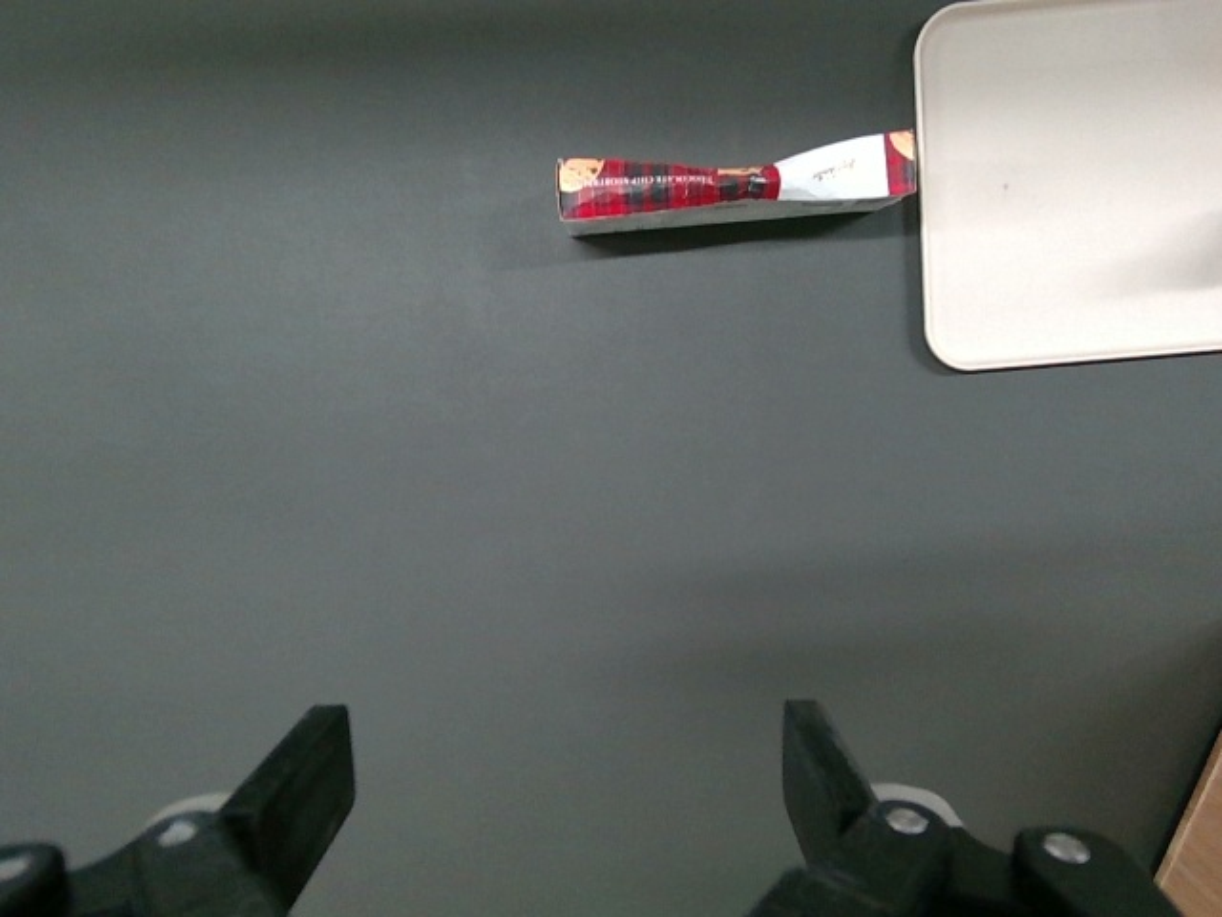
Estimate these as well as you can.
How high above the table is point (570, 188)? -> 8.5 cm
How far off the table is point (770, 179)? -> 9.2 cm
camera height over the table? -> 58.0 cm
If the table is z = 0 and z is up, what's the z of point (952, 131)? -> 0.0 cm
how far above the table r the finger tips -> 42.3 cm
